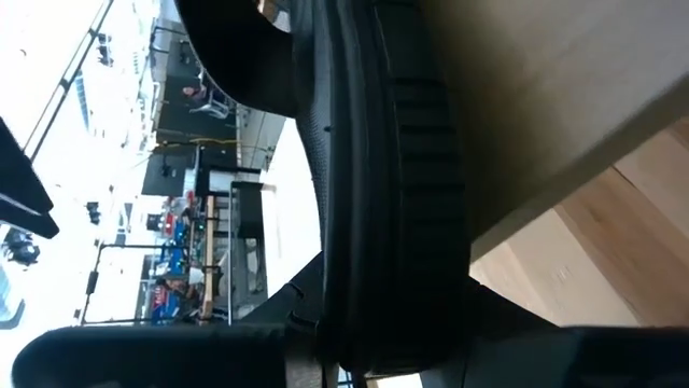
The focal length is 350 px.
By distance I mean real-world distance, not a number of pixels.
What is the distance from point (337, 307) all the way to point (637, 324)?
201mm

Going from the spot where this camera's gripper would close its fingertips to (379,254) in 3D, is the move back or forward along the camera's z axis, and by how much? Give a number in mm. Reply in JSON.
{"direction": "back", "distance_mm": 42}

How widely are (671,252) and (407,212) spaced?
0.186 m

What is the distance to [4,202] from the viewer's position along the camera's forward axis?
25.9 cm

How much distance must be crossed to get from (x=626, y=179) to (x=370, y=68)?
0.193 meters

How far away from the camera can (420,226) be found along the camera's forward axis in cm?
6.7

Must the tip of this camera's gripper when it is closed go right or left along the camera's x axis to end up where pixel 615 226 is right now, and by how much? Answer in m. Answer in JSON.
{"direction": "right", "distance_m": 0.143}

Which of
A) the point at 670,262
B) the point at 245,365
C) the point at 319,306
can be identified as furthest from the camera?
the point at 670,262

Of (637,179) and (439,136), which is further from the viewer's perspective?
(637,179)

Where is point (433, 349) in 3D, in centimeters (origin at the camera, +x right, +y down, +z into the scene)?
(1.7, 3.0, 6.8)

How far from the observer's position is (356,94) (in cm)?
7.5

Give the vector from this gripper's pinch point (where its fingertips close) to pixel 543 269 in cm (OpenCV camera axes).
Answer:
(12.3, 3.0, 12.5)

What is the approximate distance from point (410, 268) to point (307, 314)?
0.021 m

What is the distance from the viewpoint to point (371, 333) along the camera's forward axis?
65 mm

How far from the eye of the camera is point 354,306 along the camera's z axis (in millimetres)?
66

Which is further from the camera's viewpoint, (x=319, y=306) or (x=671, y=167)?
(x=671, y=167)

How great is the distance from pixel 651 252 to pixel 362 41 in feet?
0.648

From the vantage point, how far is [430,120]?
0.073 metres

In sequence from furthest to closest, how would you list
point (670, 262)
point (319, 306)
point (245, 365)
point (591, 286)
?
point (591, 286)
point (670, 262)
point (319, 306)
point (245, 365)

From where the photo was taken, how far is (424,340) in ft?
0.221

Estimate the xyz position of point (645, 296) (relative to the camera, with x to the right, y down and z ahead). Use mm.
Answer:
(157, 52, 181)

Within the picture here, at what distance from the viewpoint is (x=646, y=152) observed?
18.6 centimetres

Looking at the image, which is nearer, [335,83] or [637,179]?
[335,83]

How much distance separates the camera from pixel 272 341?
0.112 ft

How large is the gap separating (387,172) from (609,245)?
19.5 centimetres

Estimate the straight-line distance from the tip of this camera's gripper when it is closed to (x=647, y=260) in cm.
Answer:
16.5

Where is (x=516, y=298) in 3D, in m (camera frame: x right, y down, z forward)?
(0.123, 0.073, 0.251)
